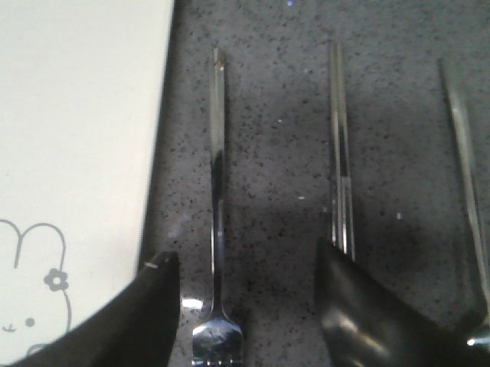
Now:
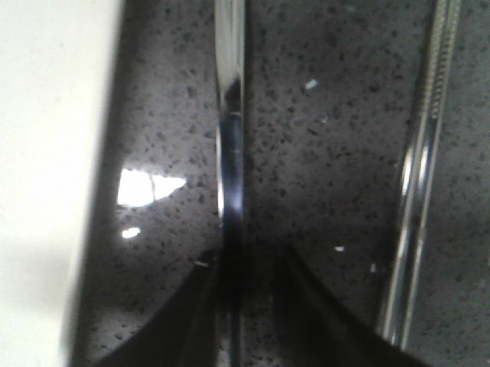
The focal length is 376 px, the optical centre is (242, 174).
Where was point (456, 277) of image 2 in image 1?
[377, 210]
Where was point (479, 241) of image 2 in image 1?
[387, 186]
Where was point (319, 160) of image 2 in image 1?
[281, 143]
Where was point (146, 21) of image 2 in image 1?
[178, 75]
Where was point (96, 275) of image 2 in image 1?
[151, 222]
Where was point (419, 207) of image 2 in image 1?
[344, 166]
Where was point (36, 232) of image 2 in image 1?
[115, 195]
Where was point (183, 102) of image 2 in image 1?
[199, 115]
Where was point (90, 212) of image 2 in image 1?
[147, 181]
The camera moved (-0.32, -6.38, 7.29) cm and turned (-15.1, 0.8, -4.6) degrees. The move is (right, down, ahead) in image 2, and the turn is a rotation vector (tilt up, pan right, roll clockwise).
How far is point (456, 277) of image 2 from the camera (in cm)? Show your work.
Match in image 1: (377, 210)
Lens distortion: small
With the camera's turn undone = (377, 210) rotated by (15.1, -0.8, 4.6) degrees = (373, 121)
Shift in y = 121 - 277 = -156 px
Pixels from centre = 121 - 174 = -53 px
Depth = (focal length * move down - pixels from centre * move ahead) / shift = (376 * (-6.38) - (-53) * 7.29) / (-156) = (-2398.88 - (-386.37)) / (-156) = -2012.51 / (-156) = 12.9 cm
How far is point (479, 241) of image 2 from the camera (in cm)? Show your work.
Match in image 1: (387, 186)
Lens distortion: small
With the camera's turn undone = (387, 186) rotated by (15.1, -0.8, 4.6) degrees = (387, 97)
Shift in y = 97 - 241 = -144 px
Pixels from centre = 97 - 174 = -77 px
Depth = (focal length * move down - pixels from centre * move ahead) / shift = (376 * (-6.38) - (-77) * 7.29) / (-144) = (-2398.88 - (-561.33)) / (-144) = -1837.55 / (-144) = 12.8 cm
